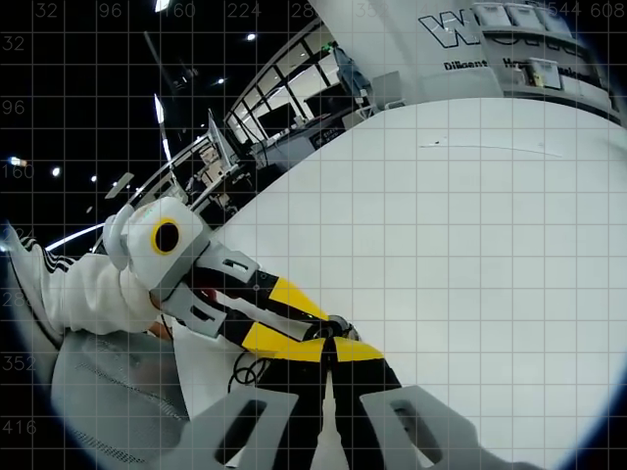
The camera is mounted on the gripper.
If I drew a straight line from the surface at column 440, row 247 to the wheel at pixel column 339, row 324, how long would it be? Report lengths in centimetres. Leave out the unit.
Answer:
11.3
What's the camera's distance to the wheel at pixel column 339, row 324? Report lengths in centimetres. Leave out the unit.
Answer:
13.7
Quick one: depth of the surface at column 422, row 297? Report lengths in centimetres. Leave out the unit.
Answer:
14.2
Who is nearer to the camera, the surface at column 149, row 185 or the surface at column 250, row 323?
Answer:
surface at column 250, row 323
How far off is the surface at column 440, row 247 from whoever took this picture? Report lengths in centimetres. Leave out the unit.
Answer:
16.7
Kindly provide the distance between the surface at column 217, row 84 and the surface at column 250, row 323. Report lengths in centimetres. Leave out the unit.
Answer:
486.6
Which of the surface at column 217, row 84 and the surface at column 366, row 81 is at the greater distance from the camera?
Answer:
surface at column 217, row 84
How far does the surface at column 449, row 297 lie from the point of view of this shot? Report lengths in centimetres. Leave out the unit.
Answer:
13.0
